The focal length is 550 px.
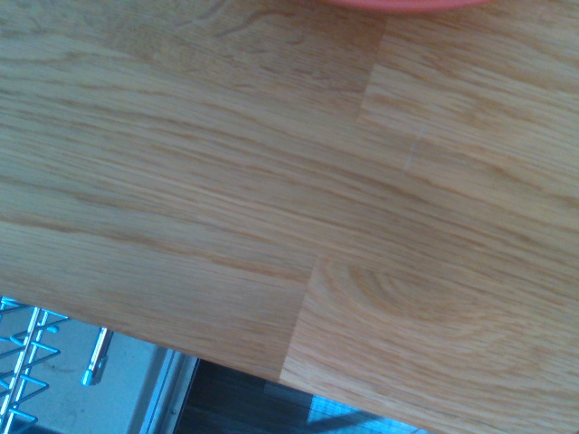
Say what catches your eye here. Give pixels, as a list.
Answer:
- rack (27, 361)
- plate (408, 4)

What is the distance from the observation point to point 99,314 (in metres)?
0.195

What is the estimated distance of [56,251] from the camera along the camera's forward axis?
19.4cm

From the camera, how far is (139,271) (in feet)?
0.634

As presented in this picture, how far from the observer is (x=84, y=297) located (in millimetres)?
194

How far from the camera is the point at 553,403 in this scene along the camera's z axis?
0.627 ft

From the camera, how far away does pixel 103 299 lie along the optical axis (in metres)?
0.194

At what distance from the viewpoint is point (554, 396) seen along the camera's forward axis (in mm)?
191

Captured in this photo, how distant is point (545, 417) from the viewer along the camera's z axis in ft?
0.628
